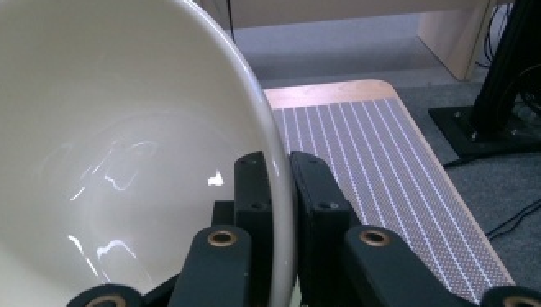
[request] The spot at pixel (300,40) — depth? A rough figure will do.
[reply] 225 centimetres
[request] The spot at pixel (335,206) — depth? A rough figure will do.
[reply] 8 centimetres
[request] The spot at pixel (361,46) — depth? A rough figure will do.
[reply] 212 centimetres
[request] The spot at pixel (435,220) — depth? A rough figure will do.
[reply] 28 centimetres
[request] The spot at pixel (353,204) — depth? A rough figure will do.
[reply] 30 centimetres
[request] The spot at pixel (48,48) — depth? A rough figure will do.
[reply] 13 centimetres
